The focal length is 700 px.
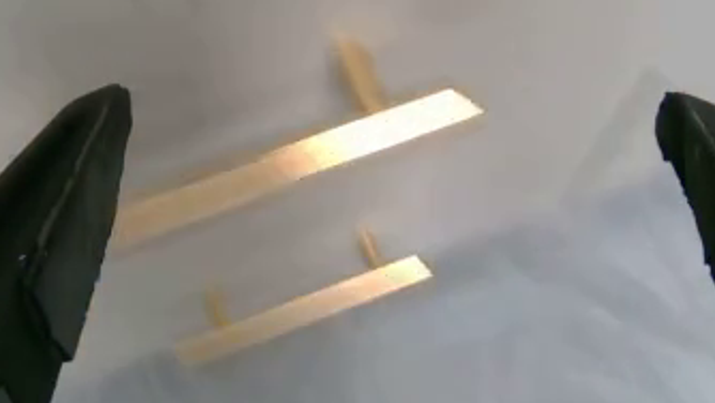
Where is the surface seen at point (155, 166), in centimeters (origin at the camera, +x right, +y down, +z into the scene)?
(-7.6, -1.4, 26.0)

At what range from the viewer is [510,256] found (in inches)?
25.65

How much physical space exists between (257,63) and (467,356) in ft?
1.51

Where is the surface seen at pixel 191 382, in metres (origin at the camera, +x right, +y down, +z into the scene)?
(-0.148, 0.159, 0.637)

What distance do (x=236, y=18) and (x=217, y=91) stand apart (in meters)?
0.04

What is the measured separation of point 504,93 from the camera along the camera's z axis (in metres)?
0.32

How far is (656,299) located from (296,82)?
19.67 inches

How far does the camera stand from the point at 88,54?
0.618 ft

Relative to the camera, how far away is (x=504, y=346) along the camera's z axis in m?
0.63

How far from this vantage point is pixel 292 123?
269 mm

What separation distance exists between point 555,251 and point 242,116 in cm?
46.2

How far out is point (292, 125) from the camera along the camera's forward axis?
10.63 inches

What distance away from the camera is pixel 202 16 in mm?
194

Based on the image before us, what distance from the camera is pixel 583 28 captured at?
293 millimetres

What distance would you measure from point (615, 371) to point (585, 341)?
3.4cm

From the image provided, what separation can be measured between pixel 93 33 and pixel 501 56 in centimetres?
16.8

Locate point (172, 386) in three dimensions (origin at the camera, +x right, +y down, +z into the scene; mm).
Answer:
(-166, 163, 640)

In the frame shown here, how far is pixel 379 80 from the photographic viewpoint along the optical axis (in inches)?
10.46
